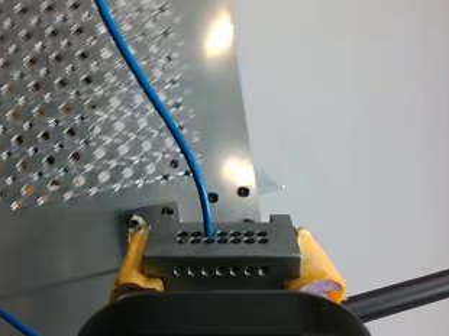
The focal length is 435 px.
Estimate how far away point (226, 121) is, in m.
0.390
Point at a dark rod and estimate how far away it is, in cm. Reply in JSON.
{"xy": [443, 284], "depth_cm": 48.3}
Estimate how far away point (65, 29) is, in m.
0.355
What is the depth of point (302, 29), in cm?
106.3
